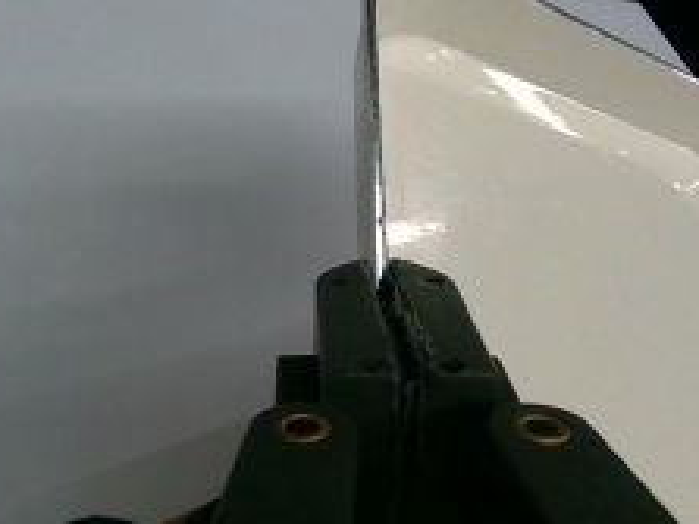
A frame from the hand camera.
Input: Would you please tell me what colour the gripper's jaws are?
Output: Black or very dark
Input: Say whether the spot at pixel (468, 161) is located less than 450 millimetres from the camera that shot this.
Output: Yes.
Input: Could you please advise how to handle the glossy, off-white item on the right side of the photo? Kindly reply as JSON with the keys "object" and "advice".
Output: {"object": "glossy off-white item", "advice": "Hold it firmly but gently, move it slowly, and avoid knocking or scratching its shiny surface."}
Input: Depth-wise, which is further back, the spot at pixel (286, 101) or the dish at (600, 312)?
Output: The spot at pixel (286, 101).
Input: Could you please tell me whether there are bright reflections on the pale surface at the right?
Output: Yes, there are bright reflections on the pale surface.
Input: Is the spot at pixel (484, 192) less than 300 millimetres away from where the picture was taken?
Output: Yes.
